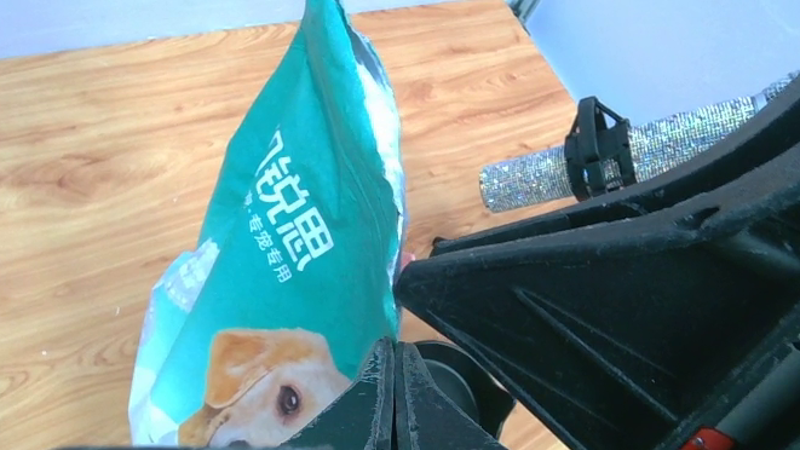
Is the bag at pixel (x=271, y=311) within 4 cm of the gripper's line of approach? Answer yes or no.
No

State whether the glittery microphone appears left or right of the gripper.
Right

How far forward must the end effector still travel before its fingertips come level with the glittery microphone?
Around 23.3 cm

What advance is still needed to bring the fingertips level with the bag?
Around 3.6 cm

